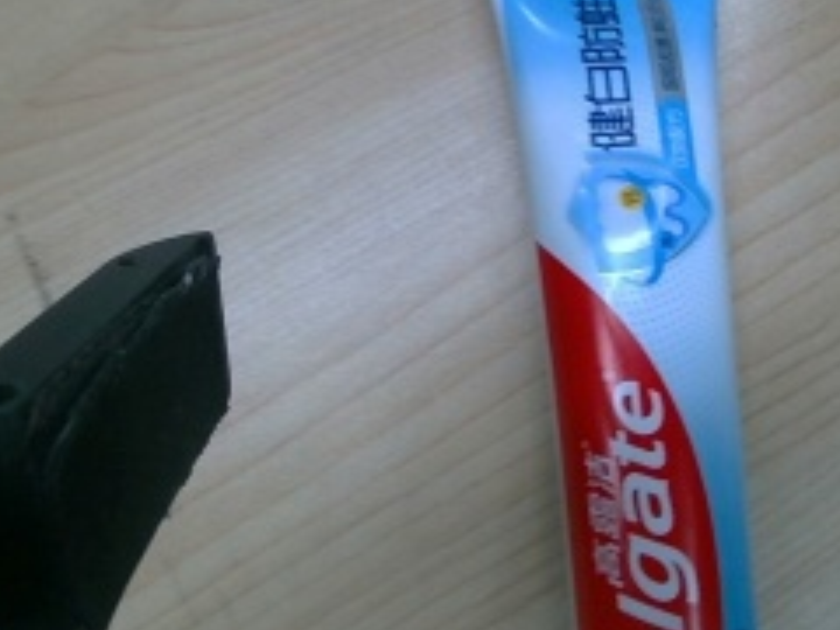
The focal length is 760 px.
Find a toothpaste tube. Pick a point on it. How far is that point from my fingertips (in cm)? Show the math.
Where the fingertips would meet: pixel (541, 271), depth ≈ 11.4 cm
Toothpaste tube: pixel (607, 1), depth ≈ 18.5 cm
Ahead = object depth - fingertip depth = 18.5 - 11.4 = 7.1 cm
Right of the fingertips ≈ 2.2 cm
Down from the fingertips ≈ -6.1 cm
Straight-line distance = √(ahead² + right² + down²) = √(7.1² + 2.2² + (-6.1)²) = 9.6 cm
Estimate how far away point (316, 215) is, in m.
0.198
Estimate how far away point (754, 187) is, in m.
0.189
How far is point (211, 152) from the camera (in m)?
0.203
